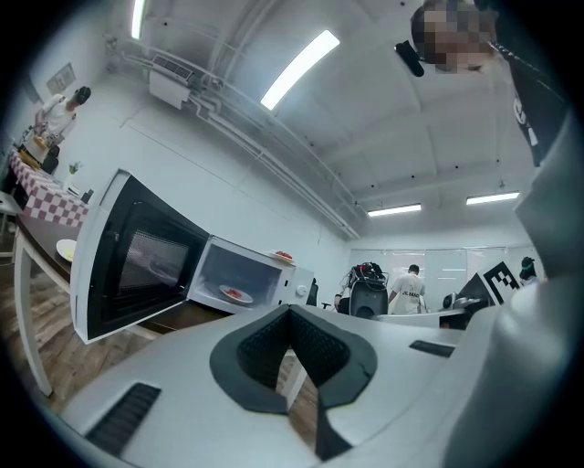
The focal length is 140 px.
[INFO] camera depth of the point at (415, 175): 8.0 feet
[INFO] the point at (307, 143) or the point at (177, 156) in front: the point at (177, 156)
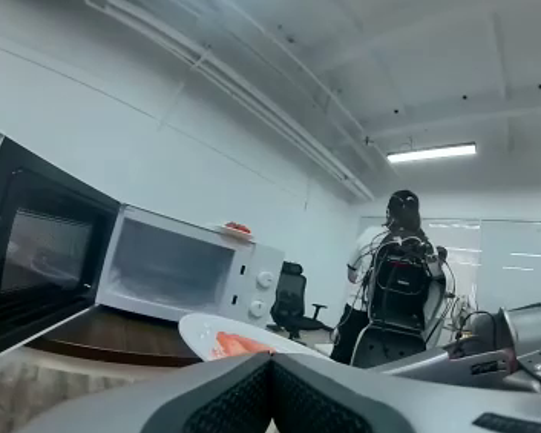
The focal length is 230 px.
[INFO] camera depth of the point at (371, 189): 14.1 feet
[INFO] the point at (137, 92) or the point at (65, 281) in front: the point at (65, 281)
